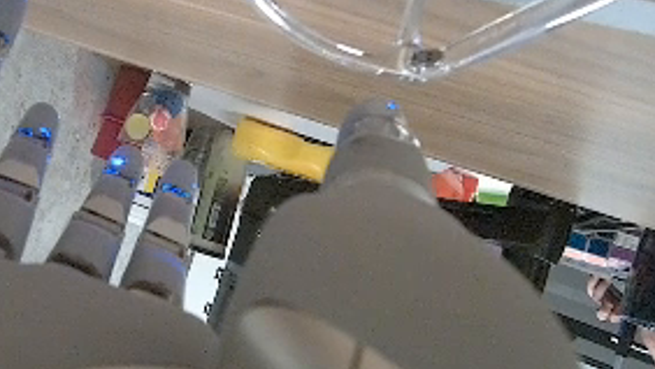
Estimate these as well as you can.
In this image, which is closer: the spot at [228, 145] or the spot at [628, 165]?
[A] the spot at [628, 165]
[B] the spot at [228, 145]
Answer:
[A] the spot at [628, 165]
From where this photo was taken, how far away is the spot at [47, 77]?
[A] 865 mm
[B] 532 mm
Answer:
[B] 532 mm
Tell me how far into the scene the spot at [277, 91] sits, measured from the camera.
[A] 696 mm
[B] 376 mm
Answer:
[B] 376 mm
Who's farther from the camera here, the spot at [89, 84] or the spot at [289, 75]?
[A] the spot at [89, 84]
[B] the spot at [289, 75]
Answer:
[A] the spot at [89, 84]
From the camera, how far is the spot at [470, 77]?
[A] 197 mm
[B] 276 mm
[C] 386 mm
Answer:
[B] 276 mm
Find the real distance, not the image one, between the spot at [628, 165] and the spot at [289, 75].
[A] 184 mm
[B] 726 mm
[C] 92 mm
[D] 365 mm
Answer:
[A] 184 mm
